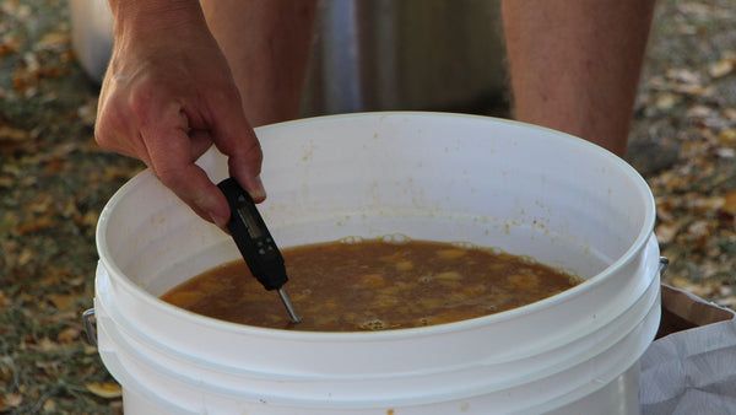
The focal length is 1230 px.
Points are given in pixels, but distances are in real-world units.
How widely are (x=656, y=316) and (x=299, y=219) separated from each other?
18.6 inches

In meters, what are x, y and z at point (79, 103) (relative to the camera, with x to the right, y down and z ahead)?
(-0.69, -0.25, 2.92)

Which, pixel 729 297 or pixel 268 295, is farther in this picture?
pixel 729 297

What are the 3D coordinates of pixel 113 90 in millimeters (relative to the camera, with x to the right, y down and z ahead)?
(-255, -117, 1232)

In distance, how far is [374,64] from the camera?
103 inches

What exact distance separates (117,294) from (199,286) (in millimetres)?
276

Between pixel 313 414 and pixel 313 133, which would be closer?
pixel 313 414

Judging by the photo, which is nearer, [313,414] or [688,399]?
[313,414]

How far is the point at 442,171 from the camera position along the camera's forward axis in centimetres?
139

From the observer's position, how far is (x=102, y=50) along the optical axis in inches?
113

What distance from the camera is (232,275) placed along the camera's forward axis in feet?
4.32

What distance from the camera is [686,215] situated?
234cm

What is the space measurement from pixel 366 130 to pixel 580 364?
48 cm

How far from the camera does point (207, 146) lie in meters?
1.27

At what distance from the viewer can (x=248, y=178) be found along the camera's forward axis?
4.10ft

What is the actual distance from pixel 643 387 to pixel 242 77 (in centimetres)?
68

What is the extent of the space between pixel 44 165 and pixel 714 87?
1.52m

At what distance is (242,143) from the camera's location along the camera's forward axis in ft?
4.07

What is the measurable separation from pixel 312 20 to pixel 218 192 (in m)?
0.63

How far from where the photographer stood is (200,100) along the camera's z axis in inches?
48.6

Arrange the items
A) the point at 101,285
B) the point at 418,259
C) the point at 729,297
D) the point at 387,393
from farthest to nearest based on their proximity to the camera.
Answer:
the point at 729,297 → the point at 418,259 → the point at 101,285 → the point at 387,393

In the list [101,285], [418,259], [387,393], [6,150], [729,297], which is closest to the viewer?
[387,393]

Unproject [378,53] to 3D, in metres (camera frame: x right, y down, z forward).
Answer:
(0.02, -0.33, 2.62)
